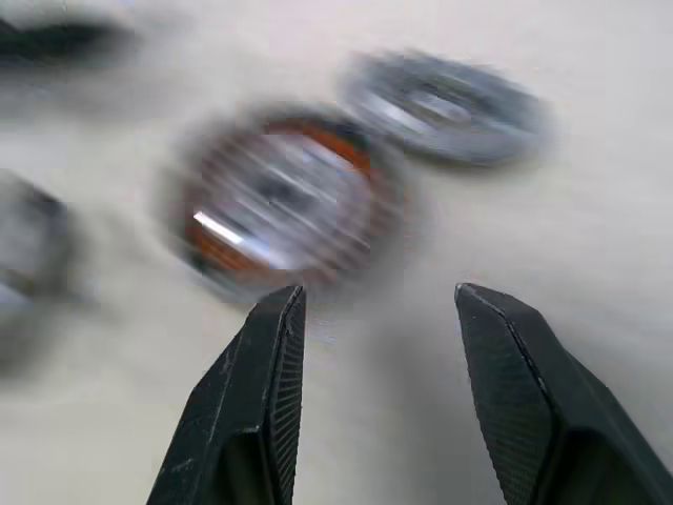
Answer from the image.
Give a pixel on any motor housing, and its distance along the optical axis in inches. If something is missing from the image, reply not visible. <276, 205>, 6.5 inches
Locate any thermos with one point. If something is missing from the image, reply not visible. not visible
